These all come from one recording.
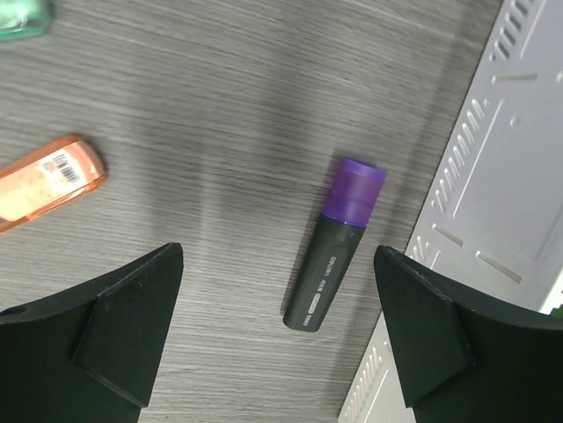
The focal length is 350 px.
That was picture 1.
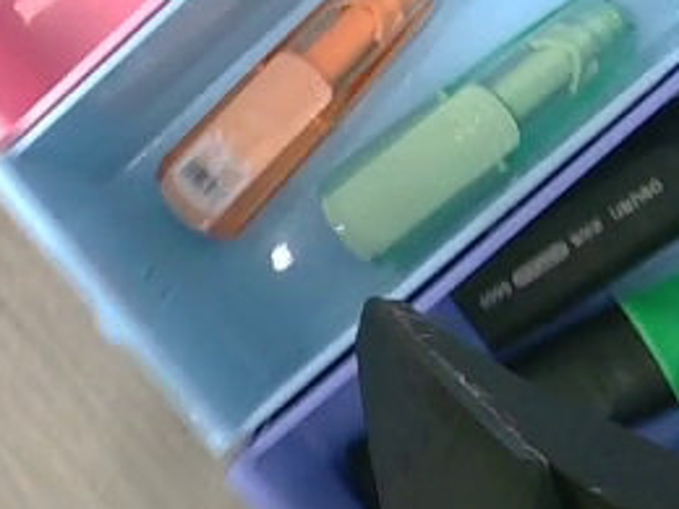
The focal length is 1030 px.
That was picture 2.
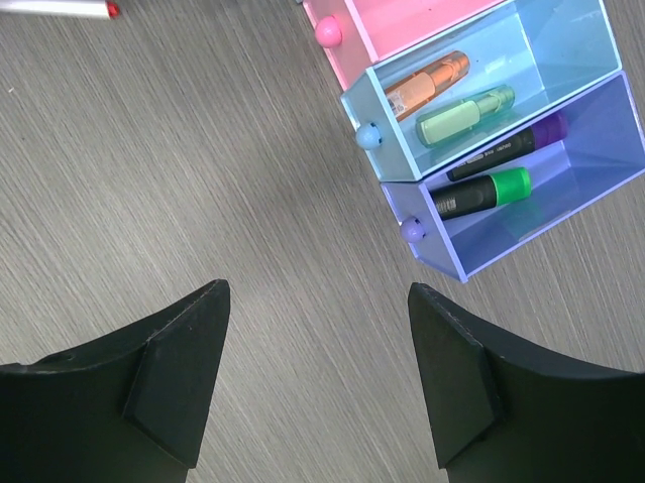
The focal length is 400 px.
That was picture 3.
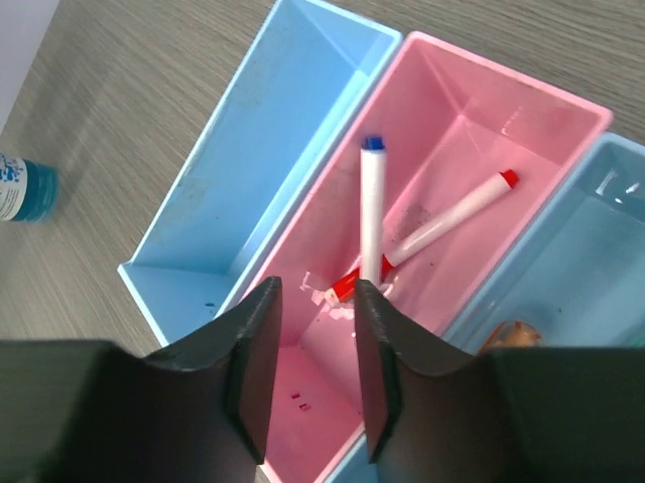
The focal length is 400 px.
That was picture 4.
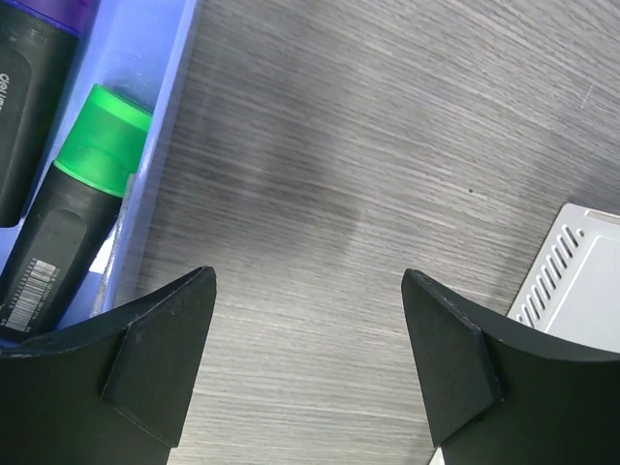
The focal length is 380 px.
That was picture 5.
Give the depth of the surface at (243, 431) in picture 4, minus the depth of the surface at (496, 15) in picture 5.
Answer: -9 centimeters
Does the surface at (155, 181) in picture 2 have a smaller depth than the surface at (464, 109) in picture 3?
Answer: yes
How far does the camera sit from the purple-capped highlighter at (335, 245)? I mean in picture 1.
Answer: 19 centimeters
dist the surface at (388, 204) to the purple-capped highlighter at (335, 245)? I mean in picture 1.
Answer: 4 centimeters
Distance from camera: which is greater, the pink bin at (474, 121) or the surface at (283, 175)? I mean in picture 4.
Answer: the surface at (283, 175)
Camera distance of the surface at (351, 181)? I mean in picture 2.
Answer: 25 centimeters
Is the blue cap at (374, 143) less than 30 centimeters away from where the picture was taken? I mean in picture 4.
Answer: yes
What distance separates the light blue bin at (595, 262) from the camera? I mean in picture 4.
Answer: 16 centimeters
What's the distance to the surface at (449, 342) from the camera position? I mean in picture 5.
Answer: 10 centimeters
